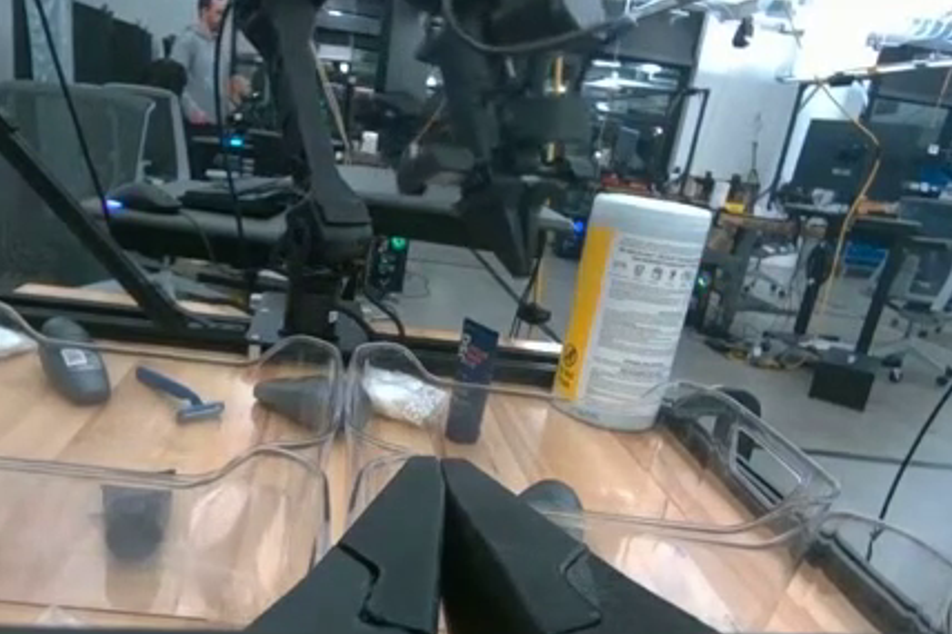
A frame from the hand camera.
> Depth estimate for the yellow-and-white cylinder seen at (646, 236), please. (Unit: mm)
641 mm
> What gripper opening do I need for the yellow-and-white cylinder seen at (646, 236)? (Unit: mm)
101 mm
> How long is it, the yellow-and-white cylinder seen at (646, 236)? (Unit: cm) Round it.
21 cm
